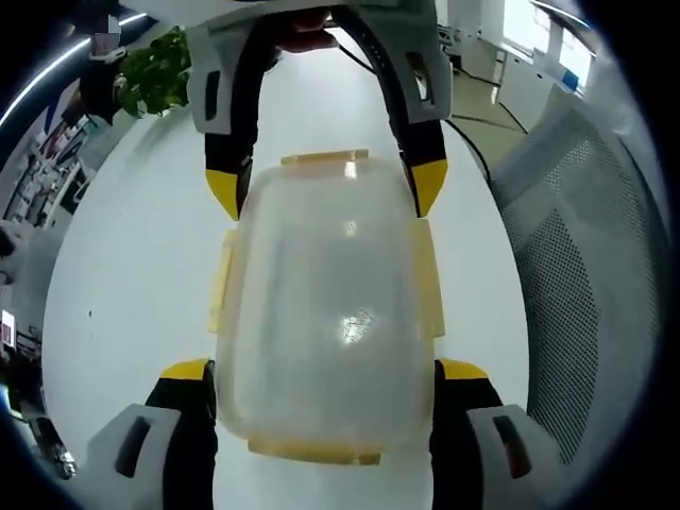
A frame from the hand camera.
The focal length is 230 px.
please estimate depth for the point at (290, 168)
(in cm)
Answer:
17.5 cm
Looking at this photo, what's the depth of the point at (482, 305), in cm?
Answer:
15.8 cm
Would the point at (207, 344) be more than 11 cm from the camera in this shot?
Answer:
yes
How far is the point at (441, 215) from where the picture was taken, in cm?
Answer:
19.9 cm
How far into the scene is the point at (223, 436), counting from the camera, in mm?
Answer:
133 mm
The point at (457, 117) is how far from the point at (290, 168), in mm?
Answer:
2195 mm
